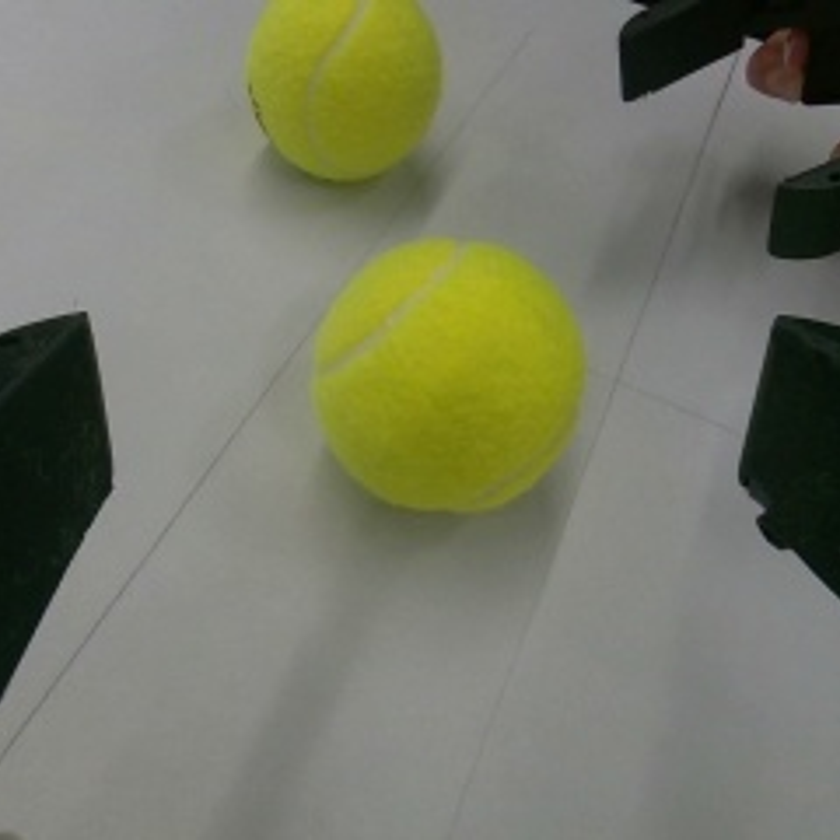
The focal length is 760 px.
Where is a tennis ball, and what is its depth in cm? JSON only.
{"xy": [446, 383], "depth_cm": 15.8}
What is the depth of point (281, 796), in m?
0.160
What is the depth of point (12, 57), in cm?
30.2
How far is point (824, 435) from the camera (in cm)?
7.8
